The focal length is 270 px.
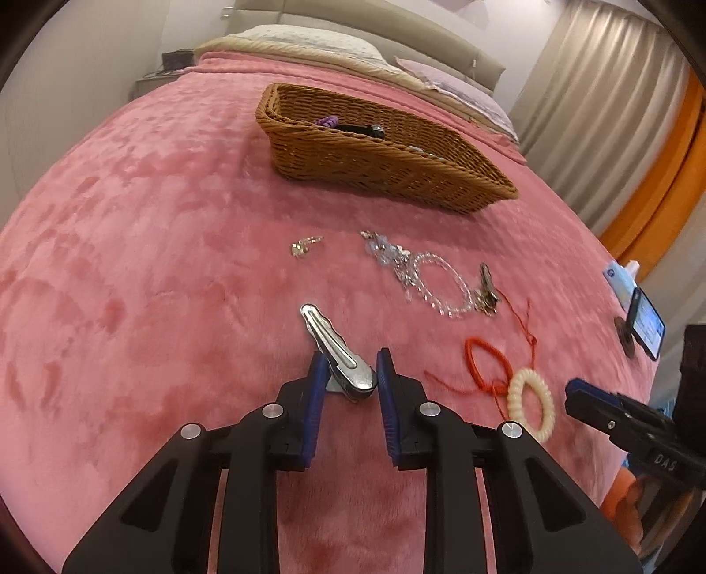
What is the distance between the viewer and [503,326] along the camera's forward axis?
191 mm

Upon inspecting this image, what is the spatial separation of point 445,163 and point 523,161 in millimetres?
1352

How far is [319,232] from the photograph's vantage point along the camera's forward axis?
18.5 centimetres

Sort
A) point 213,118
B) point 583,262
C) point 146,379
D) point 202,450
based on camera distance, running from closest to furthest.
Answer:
point 202,450
point 146,379
point 213,118
point 583,262

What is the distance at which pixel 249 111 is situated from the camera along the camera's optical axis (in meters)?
0.320

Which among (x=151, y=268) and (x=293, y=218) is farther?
(x=293, y=218)

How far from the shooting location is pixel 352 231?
19.9cm

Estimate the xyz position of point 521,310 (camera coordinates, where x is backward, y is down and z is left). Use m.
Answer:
(-0.214, 0.017, -0.154)

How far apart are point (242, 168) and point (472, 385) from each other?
24.5 centimetres

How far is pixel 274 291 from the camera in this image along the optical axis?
0.142 metres

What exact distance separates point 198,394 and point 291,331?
0.055 meters

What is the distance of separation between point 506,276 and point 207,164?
303mm

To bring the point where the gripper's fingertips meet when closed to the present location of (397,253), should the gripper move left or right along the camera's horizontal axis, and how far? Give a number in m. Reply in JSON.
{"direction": "right", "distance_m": 0.033}

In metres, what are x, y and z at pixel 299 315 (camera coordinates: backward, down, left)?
(-0.138, 0.012, 0.028)

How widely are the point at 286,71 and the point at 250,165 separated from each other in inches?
30.50

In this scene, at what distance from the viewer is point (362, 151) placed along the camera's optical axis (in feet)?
0.634

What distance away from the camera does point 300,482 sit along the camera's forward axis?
0.088m

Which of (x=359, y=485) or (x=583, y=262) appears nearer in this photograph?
(x=359, y=485)

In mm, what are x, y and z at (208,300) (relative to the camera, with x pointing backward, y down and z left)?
(-125, 4, 74)

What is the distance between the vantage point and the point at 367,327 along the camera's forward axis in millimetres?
148

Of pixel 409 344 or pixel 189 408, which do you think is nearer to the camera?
pixel 189 408

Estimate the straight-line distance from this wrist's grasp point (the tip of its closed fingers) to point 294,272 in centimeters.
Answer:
6.3

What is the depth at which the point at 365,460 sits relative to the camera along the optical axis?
0.102m

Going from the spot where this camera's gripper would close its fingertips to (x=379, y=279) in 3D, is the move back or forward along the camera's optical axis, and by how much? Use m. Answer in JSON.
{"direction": "forward", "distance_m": 0.045}

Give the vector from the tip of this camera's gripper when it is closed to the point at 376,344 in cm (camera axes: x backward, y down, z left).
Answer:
(-1.3, -0.7, -1.3)

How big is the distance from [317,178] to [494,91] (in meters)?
2.409

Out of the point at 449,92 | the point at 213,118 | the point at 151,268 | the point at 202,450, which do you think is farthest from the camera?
the point at 449,92
